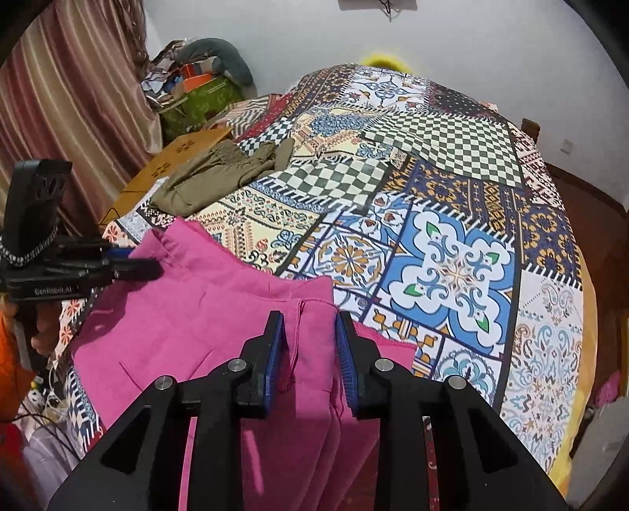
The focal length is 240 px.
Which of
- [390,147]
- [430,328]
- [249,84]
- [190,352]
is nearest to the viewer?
[190,352]

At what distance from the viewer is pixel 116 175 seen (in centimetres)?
116.5

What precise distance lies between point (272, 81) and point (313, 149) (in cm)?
143.1

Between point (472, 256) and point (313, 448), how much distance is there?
222 mm

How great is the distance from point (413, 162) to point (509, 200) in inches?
6.03

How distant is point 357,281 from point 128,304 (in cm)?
20.5

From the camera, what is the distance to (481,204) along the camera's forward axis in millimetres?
243

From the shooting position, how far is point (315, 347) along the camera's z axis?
4.44 inches

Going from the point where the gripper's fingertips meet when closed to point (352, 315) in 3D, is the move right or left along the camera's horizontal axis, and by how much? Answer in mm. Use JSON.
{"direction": "right", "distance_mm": 35}

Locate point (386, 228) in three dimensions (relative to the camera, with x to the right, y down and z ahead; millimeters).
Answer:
(80, -32, 235)

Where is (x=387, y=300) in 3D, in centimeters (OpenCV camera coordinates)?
(6.6, 3.3, 19.3)

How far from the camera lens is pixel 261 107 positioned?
878mm

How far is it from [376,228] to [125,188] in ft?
2.918

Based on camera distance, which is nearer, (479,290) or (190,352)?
(190,352)

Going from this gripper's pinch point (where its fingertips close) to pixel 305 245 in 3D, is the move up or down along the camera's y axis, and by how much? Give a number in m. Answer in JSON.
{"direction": "up", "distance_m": 0.052}

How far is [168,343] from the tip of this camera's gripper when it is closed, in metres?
0.100

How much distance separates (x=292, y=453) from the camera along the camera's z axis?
82mm

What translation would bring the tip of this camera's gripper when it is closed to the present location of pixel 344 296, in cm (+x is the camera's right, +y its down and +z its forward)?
(3.0, -0.7, 7.0)

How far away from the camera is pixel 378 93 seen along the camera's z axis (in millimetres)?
467

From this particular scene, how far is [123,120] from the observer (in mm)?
1097

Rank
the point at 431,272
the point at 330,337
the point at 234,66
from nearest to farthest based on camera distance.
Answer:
the point at 330,337 < the point at 431,272 < the point at 234,66

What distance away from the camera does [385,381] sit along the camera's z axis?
0.068 meters

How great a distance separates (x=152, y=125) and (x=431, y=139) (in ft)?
5.853

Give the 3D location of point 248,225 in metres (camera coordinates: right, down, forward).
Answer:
(-0.066, -0.039, 0.265)

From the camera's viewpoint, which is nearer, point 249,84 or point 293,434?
point 293,434

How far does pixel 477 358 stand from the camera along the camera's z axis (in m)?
0.151

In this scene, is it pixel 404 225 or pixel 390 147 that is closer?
pixel 404 225
